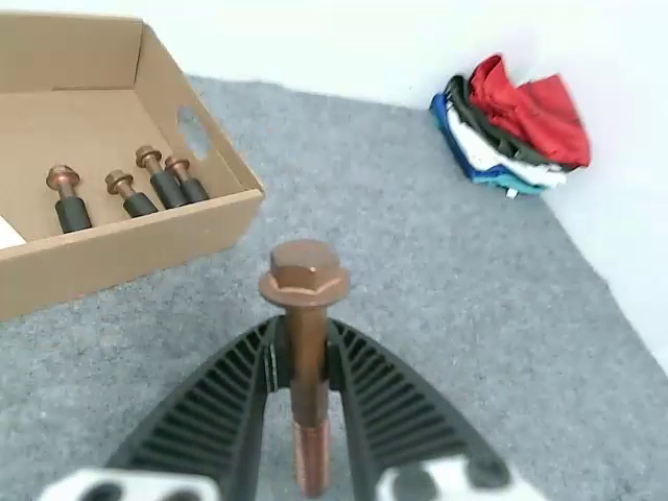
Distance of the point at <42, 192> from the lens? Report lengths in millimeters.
About 329 millimeters.

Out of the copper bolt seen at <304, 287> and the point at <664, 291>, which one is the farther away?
The point at <664, 291>.

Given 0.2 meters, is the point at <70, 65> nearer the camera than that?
Nope.

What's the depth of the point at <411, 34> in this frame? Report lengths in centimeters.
About 56.6 centimeters.

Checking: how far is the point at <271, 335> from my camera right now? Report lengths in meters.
About 0.117 meters.

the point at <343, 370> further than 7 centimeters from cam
Yep.

